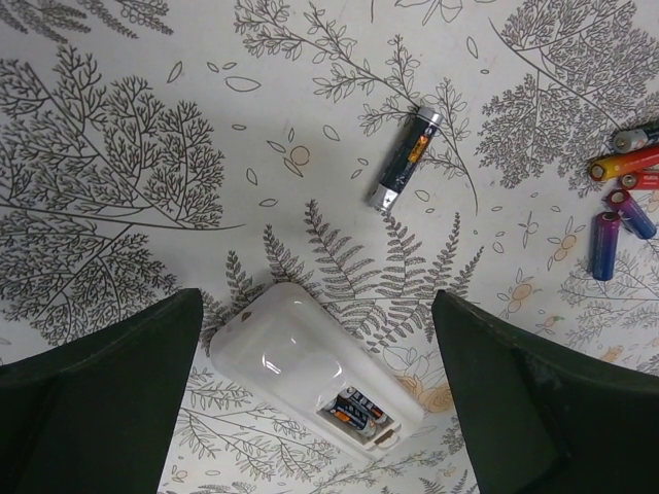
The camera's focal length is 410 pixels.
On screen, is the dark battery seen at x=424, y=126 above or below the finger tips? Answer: Above.
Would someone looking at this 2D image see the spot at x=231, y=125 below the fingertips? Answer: No.
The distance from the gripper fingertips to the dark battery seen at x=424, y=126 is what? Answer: About 76 mm.
